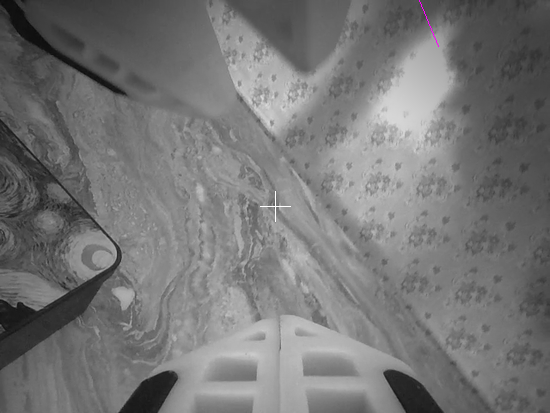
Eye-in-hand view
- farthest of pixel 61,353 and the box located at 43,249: Pixel 61,353.
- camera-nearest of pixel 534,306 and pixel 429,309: Pixel 534,306.
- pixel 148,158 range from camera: 42.0 cm.
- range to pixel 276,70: 66.0 cm.
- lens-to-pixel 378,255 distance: 61.5 cm.
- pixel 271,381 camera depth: 6.0 cm.
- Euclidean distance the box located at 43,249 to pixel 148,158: 23.5 cm.
